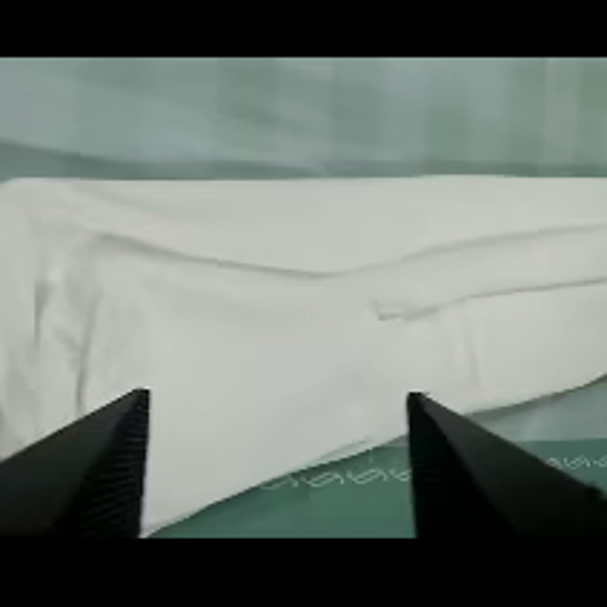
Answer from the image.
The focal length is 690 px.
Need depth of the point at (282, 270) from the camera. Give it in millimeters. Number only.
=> 410
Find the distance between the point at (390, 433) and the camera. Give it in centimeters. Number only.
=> 45.1
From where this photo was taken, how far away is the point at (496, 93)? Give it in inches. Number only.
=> 20.0
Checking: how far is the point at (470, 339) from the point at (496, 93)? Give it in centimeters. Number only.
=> 18.2
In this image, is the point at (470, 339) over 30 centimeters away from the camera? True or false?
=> true
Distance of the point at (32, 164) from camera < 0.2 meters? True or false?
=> false
